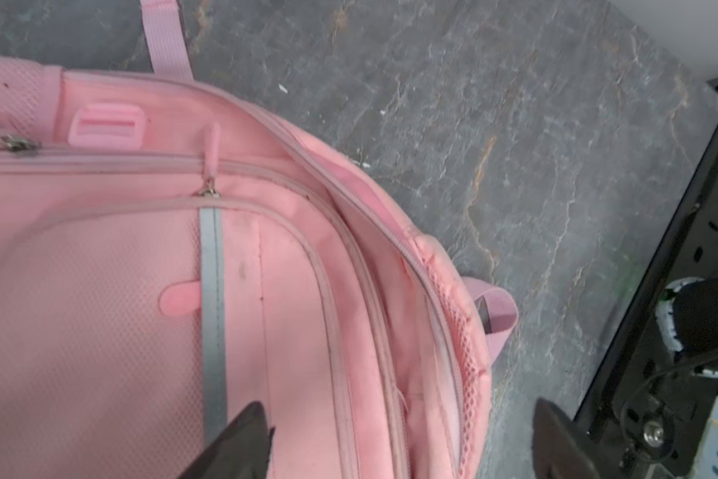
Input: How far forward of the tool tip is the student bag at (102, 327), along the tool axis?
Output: 6.8 centimeters.
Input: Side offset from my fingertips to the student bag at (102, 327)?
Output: Left by 13.4 centimeters.
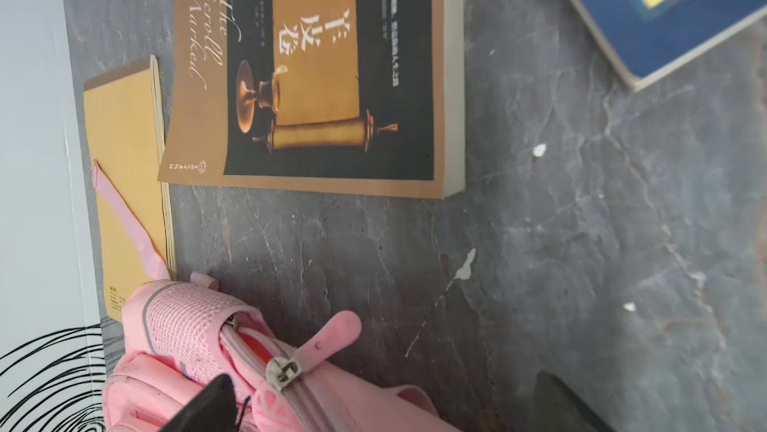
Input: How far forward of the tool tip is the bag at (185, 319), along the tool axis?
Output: 8.8 centimeters.
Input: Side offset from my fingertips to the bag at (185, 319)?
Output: Left by 11.0 centimeters.
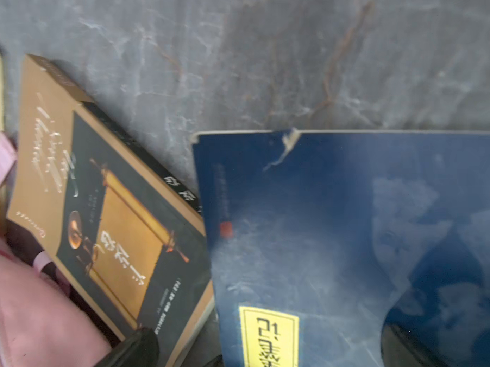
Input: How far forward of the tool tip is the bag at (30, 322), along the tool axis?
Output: 7.5 centimeters.
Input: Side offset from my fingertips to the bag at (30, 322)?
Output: Left by 19.9 centimeters.
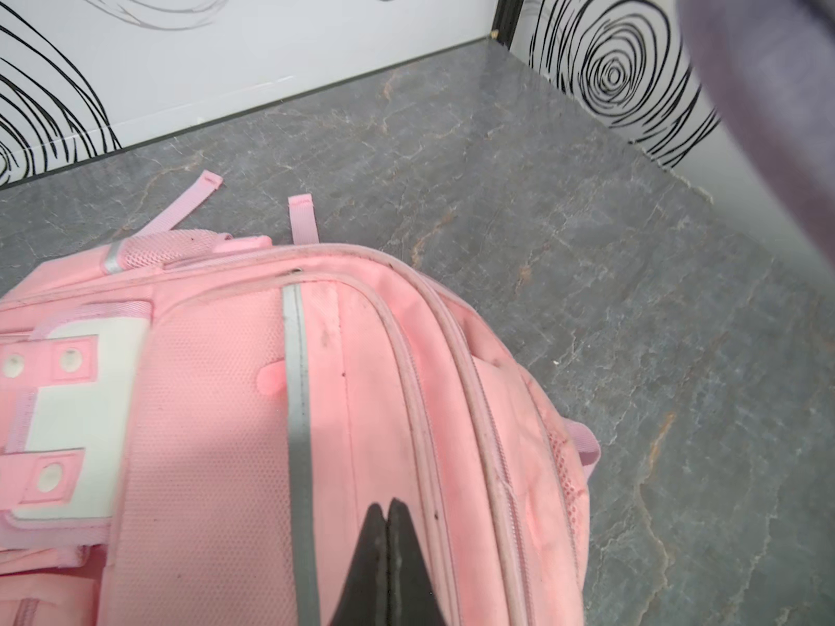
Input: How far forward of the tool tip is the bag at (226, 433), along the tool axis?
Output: 6.6 centimeters.
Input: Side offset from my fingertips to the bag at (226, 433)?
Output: Left by 7.6 centimeters.
